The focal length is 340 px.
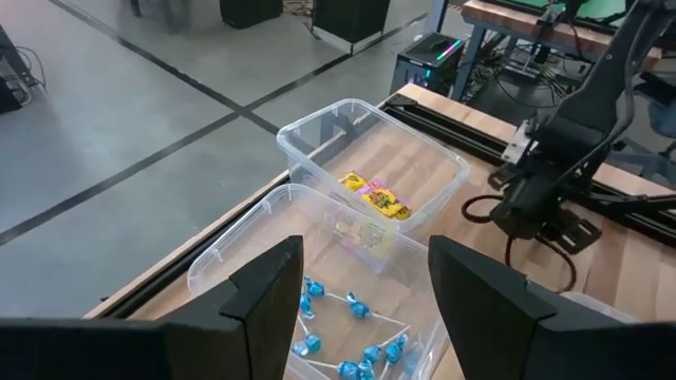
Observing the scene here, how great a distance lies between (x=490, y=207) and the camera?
0.662m

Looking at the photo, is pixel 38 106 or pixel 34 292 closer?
pixel 34 292

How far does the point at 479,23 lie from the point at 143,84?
7.505ft

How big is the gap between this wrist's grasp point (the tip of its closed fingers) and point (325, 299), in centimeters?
41.8

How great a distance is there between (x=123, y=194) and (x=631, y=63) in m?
2.010

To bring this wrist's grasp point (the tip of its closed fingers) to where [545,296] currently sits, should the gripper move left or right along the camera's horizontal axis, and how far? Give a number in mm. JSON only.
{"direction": "right", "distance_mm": 31}

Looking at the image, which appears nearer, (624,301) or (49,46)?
(624,301)

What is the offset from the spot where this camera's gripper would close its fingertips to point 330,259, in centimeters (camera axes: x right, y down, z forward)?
(-2.7, 8.8, 44.2)

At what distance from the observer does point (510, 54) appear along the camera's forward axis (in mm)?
2583

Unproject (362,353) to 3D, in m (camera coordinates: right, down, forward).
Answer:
(0.029, 0.212, 0.451)

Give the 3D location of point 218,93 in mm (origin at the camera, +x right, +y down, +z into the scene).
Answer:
(-897, -729, 2498)

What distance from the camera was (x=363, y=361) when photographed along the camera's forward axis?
1.452 ft

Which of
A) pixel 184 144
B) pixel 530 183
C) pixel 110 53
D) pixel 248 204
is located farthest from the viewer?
pixel 110 53

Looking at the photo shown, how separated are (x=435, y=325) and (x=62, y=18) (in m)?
4.234

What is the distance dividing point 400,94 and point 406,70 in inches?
49.50

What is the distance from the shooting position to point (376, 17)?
3158 millimetres

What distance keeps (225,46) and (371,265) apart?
3053mm

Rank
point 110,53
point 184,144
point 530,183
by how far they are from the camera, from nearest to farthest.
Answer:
point 530,183, point 184,144, point 110,53

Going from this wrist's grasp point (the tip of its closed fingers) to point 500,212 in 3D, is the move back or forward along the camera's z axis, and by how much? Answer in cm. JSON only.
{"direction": "forward", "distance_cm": 36.3}

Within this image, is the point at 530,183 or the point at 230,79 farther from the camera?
the point at 230,79

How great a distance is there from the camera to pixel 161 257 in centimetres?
152.0

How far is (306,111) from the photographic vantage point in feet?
7.956

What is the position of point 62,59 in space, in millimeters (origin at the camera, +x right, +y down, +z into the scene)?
(-2178, -1045, 2653)

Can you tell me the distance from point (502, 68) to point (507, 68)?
3.8 centimetres

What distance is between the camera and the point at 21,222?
5.233ft

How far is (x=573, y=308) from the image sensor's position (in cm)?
6.3

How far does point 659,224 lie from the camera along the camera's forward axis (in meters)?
0.635
